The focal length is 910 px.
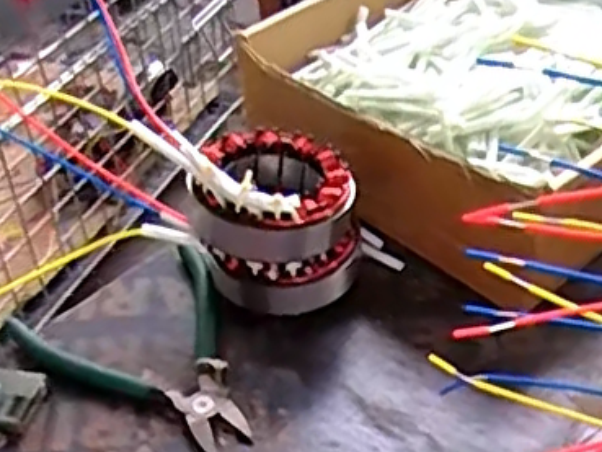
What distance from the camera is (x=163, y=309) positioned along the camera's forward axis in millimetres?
522

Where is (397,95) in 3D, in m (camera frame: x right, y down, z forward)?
(0.056, -0.075, 0.534)

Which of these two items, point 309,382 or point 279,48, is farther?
point 279,48

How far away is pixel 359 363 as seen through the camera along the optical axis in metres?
0.495

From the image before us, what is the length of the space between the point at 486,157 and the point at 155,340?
211mm

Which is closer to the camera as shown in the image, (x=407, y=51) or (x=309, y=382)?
(x=309, y=382)

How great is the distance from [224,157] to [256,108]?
4.67 inches

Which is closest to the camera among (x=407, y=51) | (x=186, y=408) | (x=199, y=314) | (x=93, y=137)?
(x=186, y=408)

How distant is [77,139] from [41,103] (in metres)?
0.131

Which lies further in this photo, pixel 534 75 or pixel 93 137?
pixel 93 137

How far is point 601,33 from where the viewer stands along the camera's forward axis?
590 millimetres

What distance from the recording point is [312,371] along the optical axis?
0.502 metres

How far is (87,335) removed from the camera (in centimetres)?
51.1

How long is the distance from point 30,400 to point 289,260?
15.0cm

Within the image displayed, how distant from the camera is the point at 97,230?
129.0 centimetres

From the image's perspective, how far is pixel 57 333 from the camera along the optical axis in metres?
0.516

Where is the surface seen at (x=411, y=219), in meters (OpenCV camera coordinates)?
(0.069, -0.004, 0.561)

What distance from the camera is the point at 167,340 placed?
0.511 m

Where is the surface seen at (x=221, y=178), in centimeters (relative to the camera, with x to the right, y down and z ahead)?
(-4.0, -2.3, 47.0)

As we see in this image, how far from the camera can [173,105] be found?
1404mm

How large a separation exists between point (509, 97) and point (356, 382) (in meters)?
0.193

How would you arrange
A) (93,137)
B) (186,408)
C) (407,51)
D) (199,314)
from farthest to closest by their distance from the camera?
1. (93,137)
2. (407,51)
3. (199,314)
4. (186,408)

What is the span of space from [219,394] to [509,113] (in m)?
0.229
